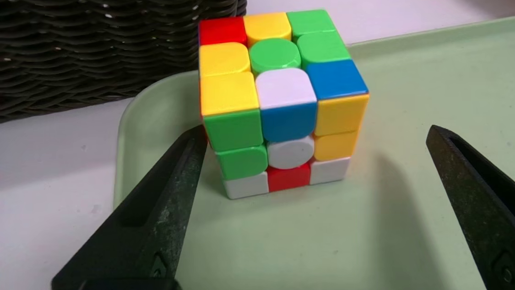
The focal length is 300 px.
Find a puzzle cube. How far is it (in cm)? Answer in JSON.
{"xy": [284, 90], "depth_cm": 10.1}
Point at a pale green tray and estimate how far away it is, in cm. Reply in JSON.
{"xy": [353, 241], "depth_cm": 12.7}
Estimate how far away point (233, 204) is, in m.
0.137
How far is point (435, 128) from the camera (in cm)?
11.8
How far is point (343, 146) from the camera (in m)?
0.123
